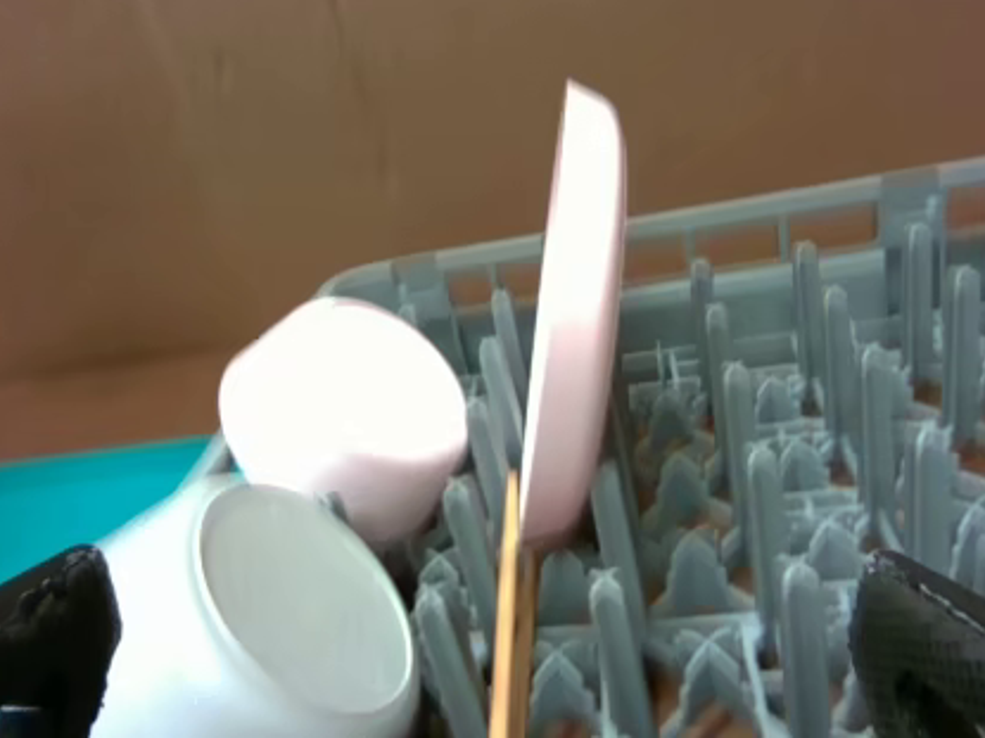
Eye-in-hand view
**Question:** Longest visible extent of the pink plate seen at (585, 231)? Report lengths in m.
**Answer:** About 0.153 metres.

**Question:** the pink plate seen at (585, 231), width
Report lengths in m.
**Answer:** About 0.024 metres.

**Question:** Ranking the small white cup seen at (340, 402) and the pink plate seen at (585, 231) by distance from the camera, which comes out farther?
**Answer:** The small white cup.

